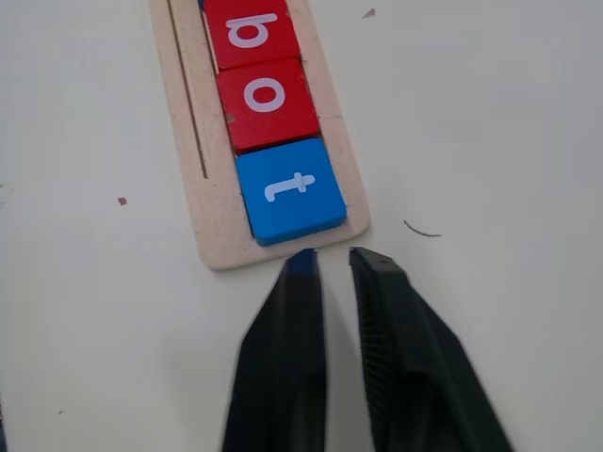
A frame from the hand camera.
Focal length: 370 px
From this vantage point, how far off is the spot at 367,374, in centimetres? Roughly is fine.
9 cm.
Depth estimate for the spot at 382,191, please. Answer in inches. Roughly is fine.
6 in.
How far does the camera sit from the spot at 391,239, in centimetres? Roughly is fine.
14 cm.
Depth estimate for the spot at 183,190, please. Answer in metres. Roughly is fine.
0.14 m.
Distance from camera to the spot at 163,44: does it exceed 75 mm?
Yep.
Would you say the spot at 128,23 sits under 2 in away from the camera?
Nope.
